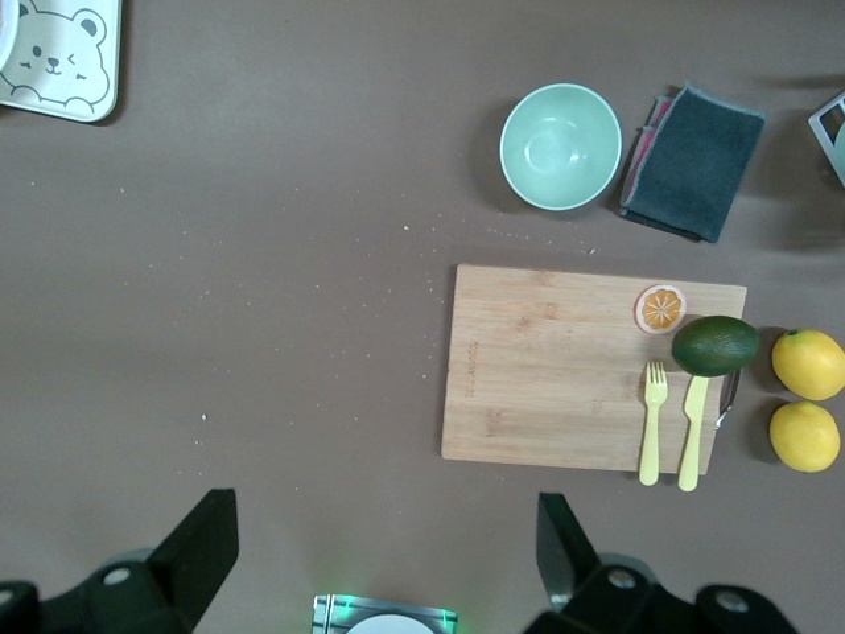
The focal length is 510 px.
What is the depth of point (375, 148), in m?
0.555
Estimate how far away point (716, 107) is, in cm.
52.5
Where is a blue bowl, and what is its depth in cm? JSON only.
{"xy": [561, 135], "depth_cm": 53.2}
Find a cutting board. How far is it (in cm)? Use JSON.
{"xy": [549, 350], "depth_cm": 58.8}
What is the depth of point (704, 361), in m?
0.533
